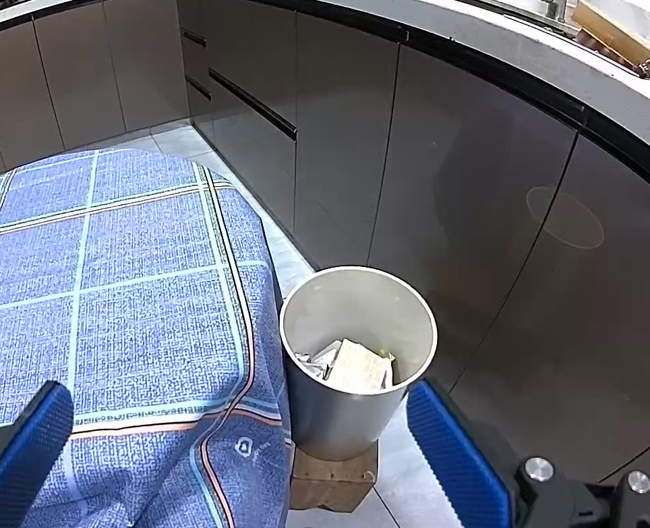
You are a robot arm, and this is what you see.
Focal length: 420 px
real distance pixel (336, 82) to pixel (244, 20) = 467 mm
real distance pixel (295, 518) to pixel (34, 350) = 626 mm
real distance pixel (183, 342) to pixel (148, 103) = 1741 mm
